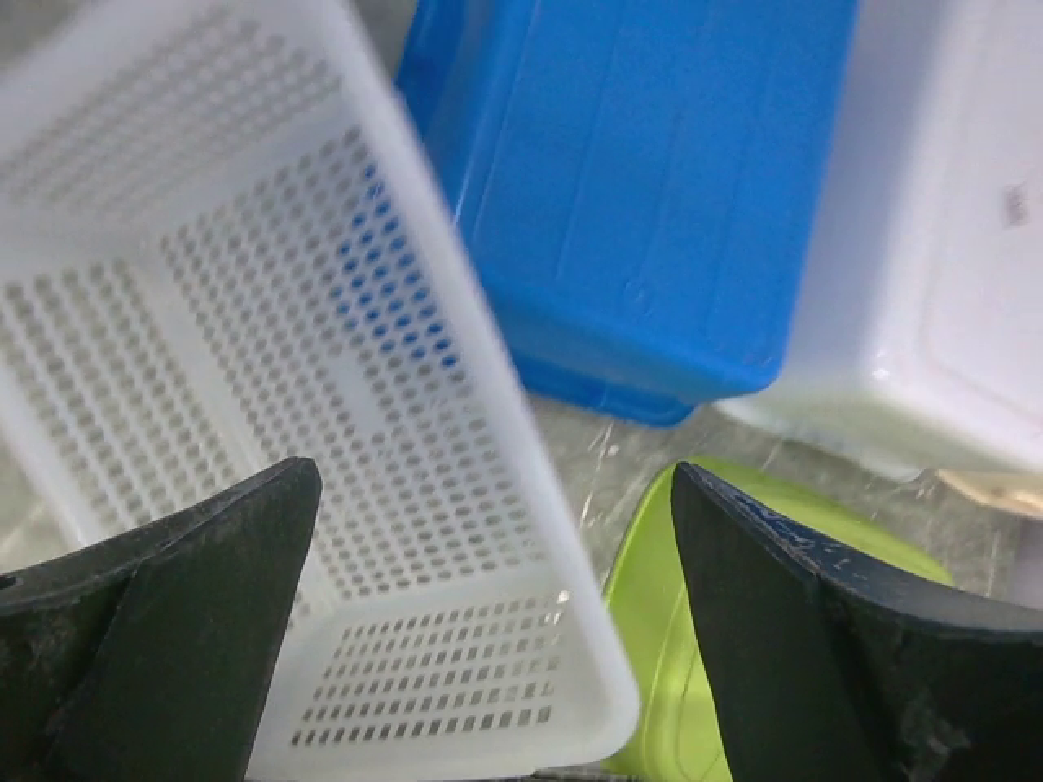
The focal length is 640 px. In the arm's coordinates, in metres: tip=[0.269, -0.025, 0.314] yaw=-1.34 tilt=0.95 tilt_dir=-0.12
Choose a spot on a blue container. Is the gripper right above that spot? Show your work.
Blue container: at (628, 147)
Spot straight below the gripper: (367, 432)
Gap right in the image: about 0.148 m
Gap up in the image: about 0.161 m
Image right, in the arm's axes = (cos(yaw), sin(yaw)) = (cos(-1.34), sin(-1.34)) = (0.229, -0.973)
Image up, in the arm's axes = (-sin(yaw), cos(yaw)) = (0.973, 0.229)
Move = gap right * image right + gap up * image up = 0.148 * (0.229, -0.973) + 0.161 * (0.973, 0.229) = (0.191, -0.107) m
Target = tip + move = (0.269, -0.025) + (0.191, -0.107) = (0.460, -0.132) m
Distance to move = sqrt(0.191^2 + (-0.107)^2) = 0.219 m
Lined up (within 0.02 m)? 0.219 >= 0.02, so no
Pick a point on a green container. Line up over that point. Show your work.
Green container: at (675, 745)
Spot straight below the gripper: (367, 432)
Gap right in the image: about 0.229 m
Gap up in the image: about -0.233 m
Image right, in the arm's axes = (cos(yaw), sin(yaw)) = (cos(-1.34), sin(-1.34)) = (0.229, -0.973)
Image up, in the arm's axes = (-sin(yaw), cos(yaw)) = (0.973, 0.229)
Move = gap right * image right + gap up * image up = 0.229 * (0.229, -0.973) + (-0.233) * (0.973, 0.229) = (-0.174, -0.276) m
Target = tip + move = (0.269, -0.025) + (-0.174, -0.276) = (0.095, -0.301) m
Distance to move = sqrt((-0.174)^2 + (-0.276)^2) = 0.326 m
Lined up to begin with (within 0.02 m)? 0.326 >= 0.02, so no
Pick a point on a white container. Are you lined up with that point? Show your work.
White container: at (240, 292)
Spot straight below the gripper: (367, 432)
Gap right in the image: about -0.055 m
Gap up in the image: about 0.079 m
Image right, in the arm's axes = (cos(yaw), sin(yaw)) = (cos(-1.34), sin(-1.34)) = (0.229, -0.973)
Image up, in the arm's axes = (-sin(yaw), cos(yaw)) = (0.973, 0.229)
Move = gap right * image right + gap up * image up = -0.055 * (0.229, -0.973) + 0.079 * (0.973, 0.229) = (0.064, 0.072) m
Target = tip + move = (0.269, -0.025) + (0.064, 0.072) = (0.333, 0.047) m
Distance to move = sqrt(0.064^2 + 0.072^2) = 0.096 m
Lined up (within 0.02 m)? 0.096 >= 0.02, so no
